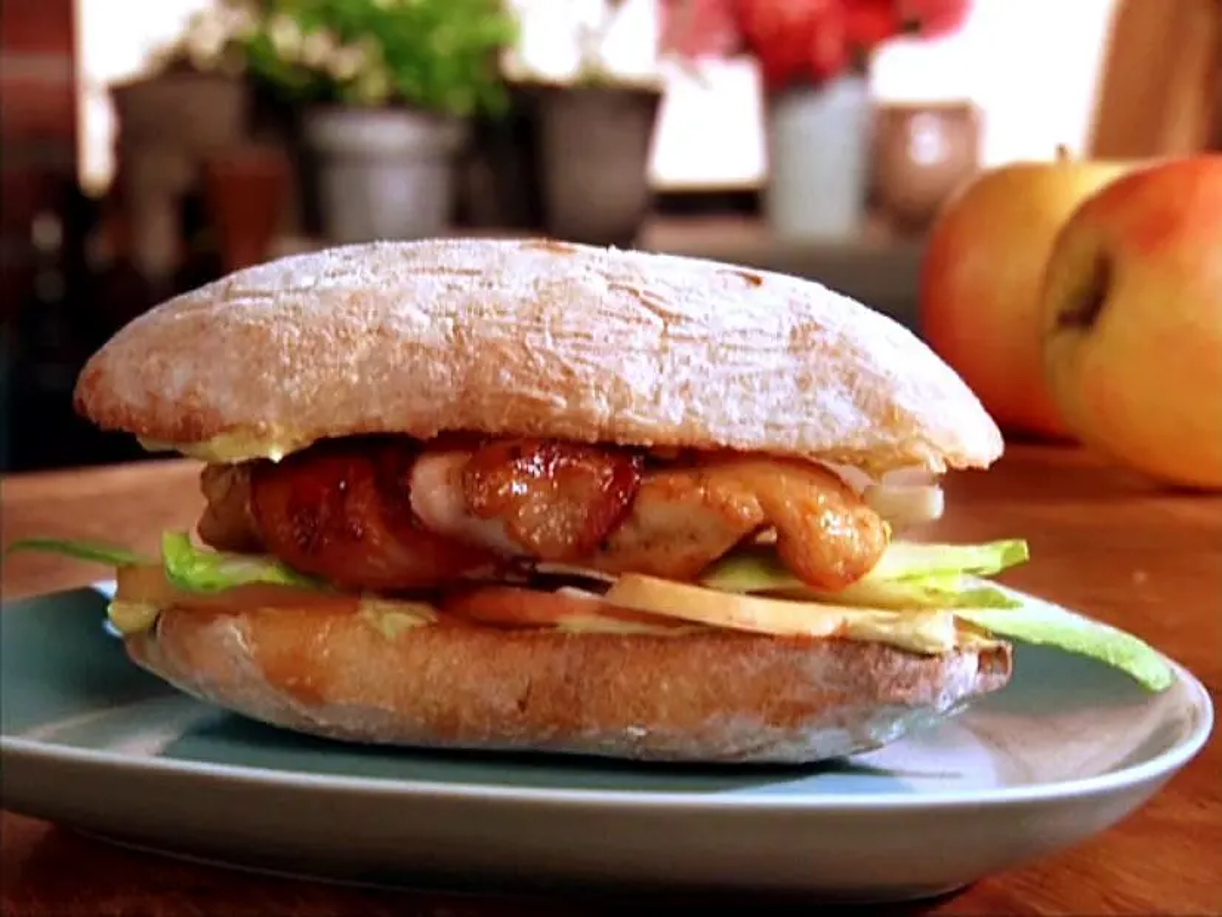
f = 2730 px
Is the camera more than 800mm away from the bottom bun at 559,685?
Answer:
nope
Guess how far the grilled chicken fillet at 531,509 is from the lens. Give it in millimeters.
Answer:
about 478mm
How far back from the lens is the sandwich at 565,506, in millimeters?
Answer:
about 478mm
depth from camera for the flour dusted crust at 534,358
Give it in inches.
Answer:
about 18.7in
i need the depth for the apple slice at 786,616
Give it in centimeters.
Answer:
about 47.8cm
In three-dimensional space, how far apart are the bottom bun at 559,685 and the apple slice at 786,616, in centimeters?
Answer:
about 4.2cm
